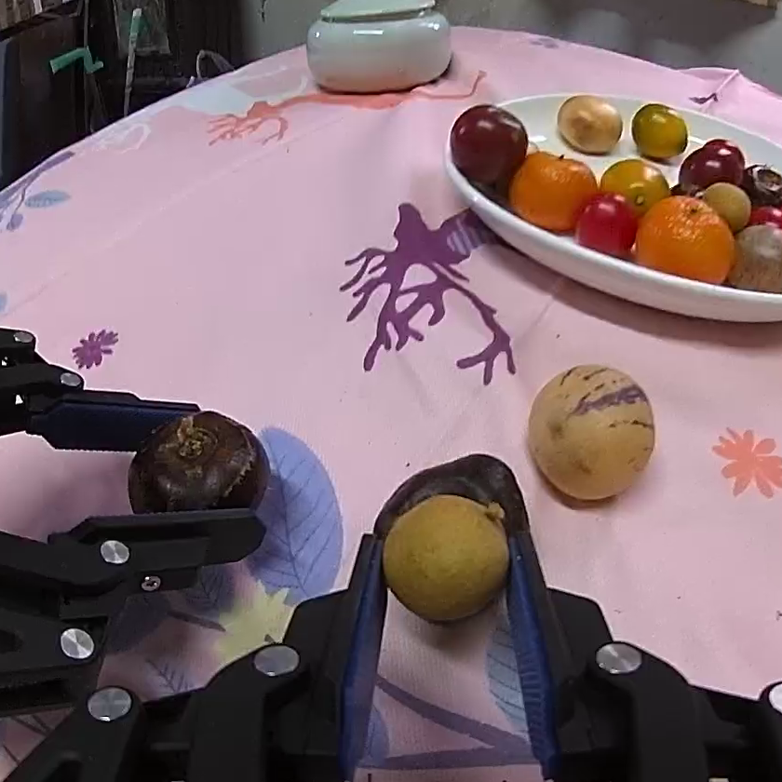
Which has the shorter real-world length, the tan striped melon or the small yellow fruit located at 447,559?
The small yellow fruit

To get to the small yellow fruit located at 447,559, must the tan striped melon move right or left in the picture?
Left

